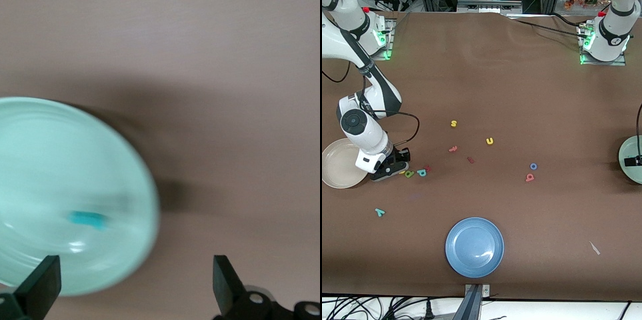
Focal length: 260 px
What is the depth value of pixel (x=275, y=193)? Measure in millimetres. Digits only.
247
What is the depth value of pixel (x=80, y=305)? Measure in millimetres. Digits only.
299
What is the depth value of pixel (x=48, y=97)? Measure in millimetres. Digits only.
210
What is the depth value of the green plate at (x=19, y=167)? Measure in millimetres. Digits only.
226
What is the depth value of pixel (x=30, y=19)? Measure in millimetres. Digits only.
188
What is the depth value of pixel (x=113, y=145)? Measure in millimetres. Digits only.
212
